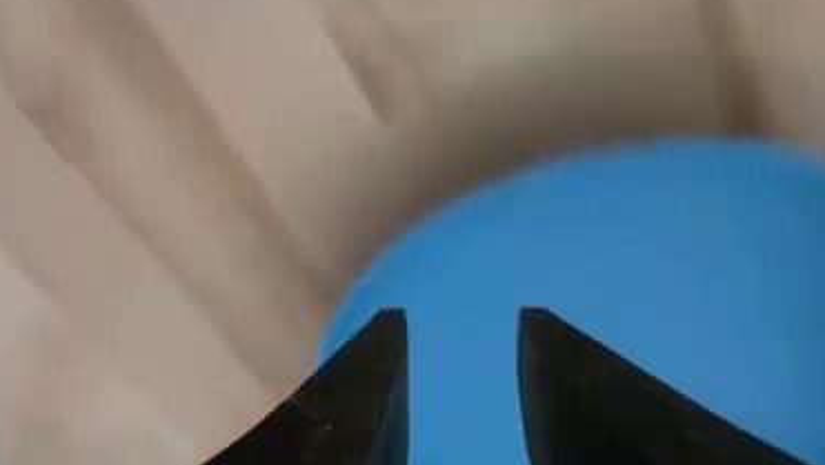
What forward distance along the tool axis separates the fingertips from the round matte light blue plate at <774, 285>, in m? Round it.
0.10 meters.
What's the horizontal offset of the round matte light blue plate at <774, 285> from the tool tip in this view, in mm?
Right by 100 millimeters.
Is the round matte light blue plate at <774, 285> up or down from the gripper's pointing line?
Down.
